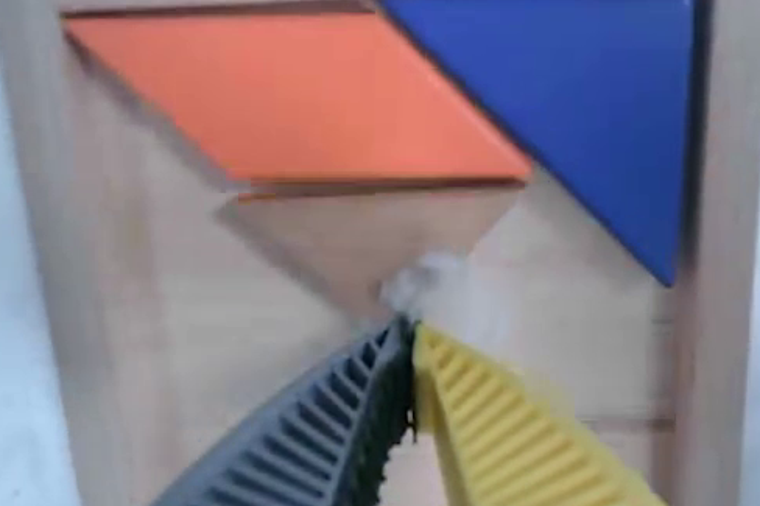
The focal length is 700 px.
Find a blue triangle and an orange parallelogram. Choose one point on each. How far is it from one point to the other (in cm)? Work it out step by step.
Blue triangle: pixel (589, 109), depth ≈ 10.9 cm
Orange parallelogram: pixel (287, 92), depth ≈ 10.8 cm
Difference in the image plane ≈ 4.7 cm
Depth difference = 10.9 - 10.8 = 0.1 cm
Total distance = √(difference in the image plane² + depth difference²) = √(4.7² + 0.1²) = 4.7 cm
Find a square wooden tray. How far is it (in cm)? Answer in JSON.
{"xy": [70, 234], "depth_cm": 12.2}
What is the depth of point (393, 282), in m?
0.12
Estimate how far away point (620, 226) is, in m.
0.11
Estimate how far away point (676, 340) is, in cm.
12.6
